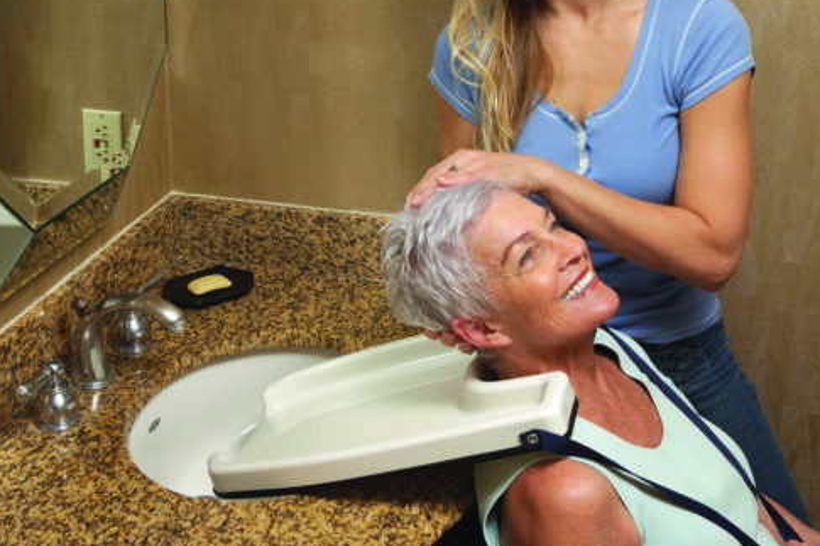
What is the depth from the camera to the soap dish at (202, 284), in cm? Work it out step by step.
Edge pixels: (162, 297), (252, 272)
Real span parallel to the image plane ≈ 19.7 cm
Apparent span = √((252 − 162)² + (297 − 272)²) = 93 px
Focal length ≈ 840 px
Depth = focal length × real span ÷ apparent span = 840 × 19.7 ÷ 93 = 177.9 cm
